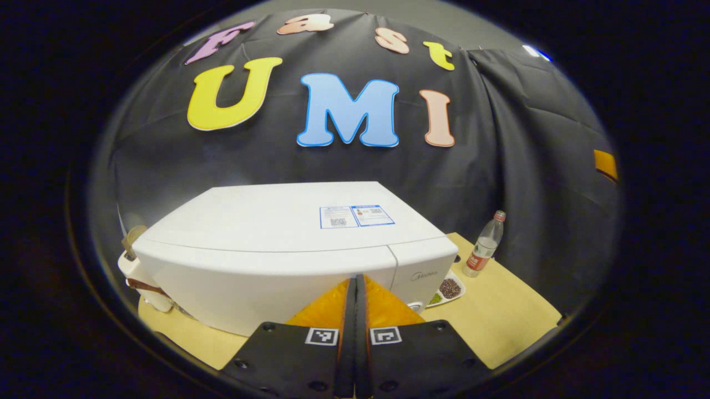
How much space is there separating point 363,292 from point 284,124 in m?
0.560

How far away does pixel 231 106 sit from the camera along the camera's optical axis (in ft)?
1.248

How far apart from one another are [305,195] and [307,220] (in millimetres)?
110

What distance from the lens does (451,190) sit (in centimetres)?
71.9

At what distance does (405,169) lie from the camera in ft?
2.172

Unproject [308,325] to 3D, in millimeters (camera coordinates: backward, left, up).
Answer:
(-74, 26, -78)

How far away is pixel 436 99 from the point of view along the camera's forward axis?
607 millimetres

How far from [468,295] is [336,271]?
0.447 metres

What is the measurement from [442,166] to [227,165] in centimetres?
82.4

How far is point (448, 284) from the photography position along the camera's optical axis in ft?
1.295

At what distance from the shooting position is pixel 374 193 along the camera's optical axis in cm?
34.4

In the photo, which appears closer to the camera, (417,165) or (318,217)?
(318,217)

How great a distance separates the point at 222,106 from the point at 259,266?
0.599 meters

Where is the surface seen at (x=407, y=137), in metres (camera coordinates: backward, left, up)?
(-0.625, -0.204, 0.289)

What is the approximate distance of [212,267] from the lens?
11.4 cm

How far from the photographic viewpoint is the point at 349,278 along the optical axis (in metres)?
0.141

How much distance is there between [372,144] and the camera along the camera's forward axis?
59.4cm

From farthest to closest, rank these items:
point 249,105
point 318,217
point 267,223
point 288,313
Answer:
1. point 249,105
2. point 318,217
3. point 267,223
4. point 288,313

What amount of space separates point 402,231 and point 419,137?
59.4 centimetres

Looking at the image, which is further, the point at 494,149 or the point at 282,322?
the point at 494,149

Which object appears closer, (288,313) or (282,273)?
(282,273)

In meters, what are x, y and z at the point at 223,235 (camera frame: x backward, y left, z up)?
(-0.164, 0.154, -0.043)

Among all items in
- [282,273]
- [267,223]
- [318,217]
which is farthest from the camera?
[318,217]
